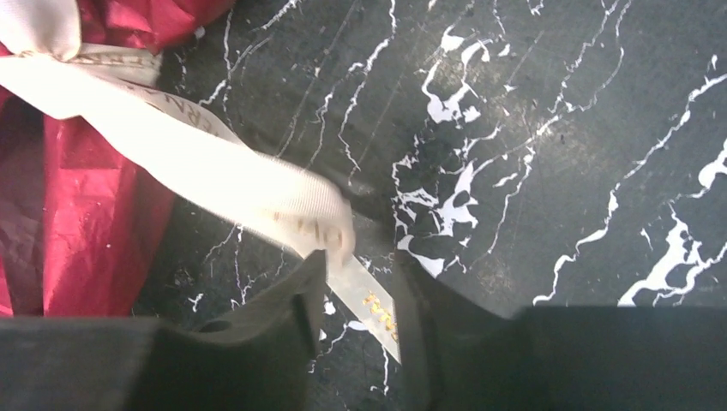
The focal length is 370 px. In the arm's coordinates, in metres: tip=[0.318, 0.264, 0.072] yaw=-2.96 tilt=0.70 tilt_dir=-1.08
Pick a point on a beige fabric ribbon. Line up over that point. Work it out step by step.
Beige fabric ribbon: pixel (87, 80)
Spot straight below the gripper: (373, 221)
Offset right in the image: about -0.097 m
Offset up in the image: about 0.068 m
Image right, in the arm's axes = (cos(yaw), sin(yaw)) = (cos(-2.96), sin(-2.96)) = (-0.984, -0.181)
Image up, in the arm's axes = (-sin(yaw), cos(yaw)) = (0.181, -0.984)
Move = offset right * image right + offset up * image up = -0.097 * (-0.984, -0.181) + 0.068 * (0.181, -0.984) = (0.108, -0.049) m
Target = tip + move = (0.318, 0.264) + (0.108, -0.049) = (0.426, 0.215) m
Distance to move = sqrt(0.108^2 + (-0.049)^2) = 0.119 m
Lined up to begin with (within 0.02 m)? 0.119 >= 0.02, so no
